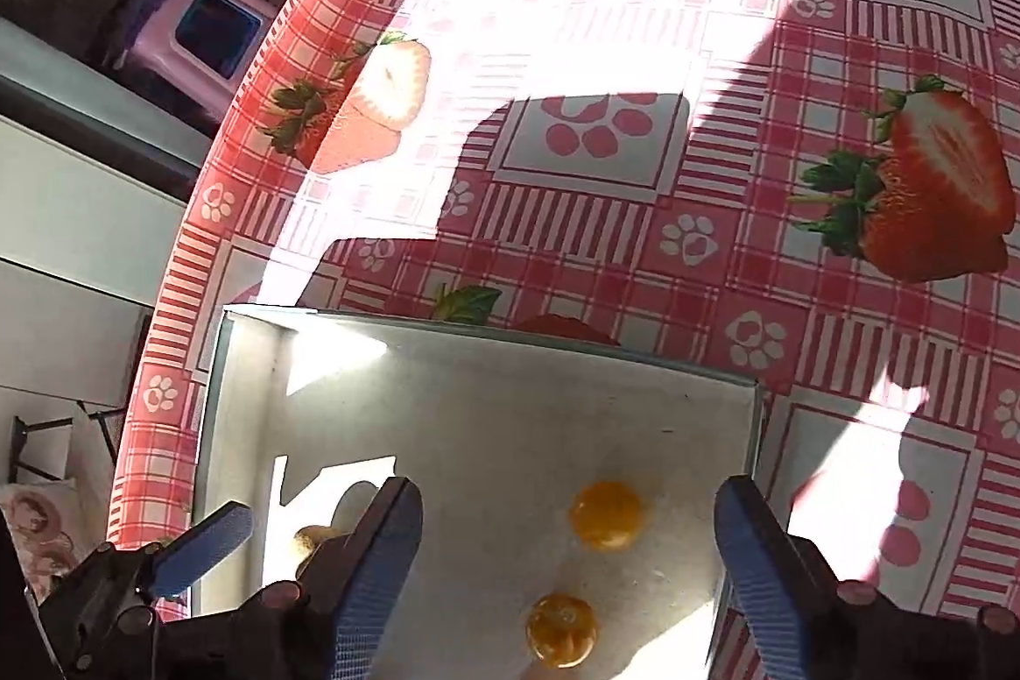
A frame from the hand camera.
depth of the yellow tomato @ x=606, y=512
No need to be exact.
I'd estimate 15 centimeters.
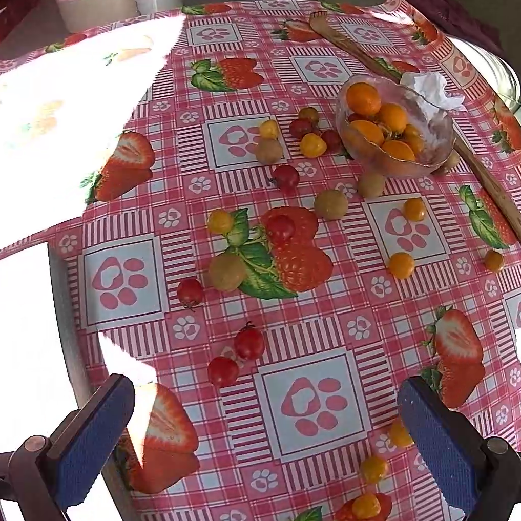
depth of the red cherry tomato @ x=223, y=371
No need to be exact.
I'd estimate 20 centimeters.
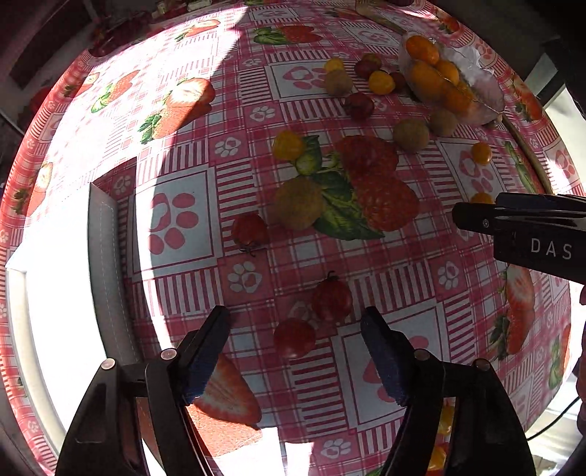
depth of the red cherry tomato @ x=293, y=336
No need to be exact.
I'd estimate 10 centimeters.
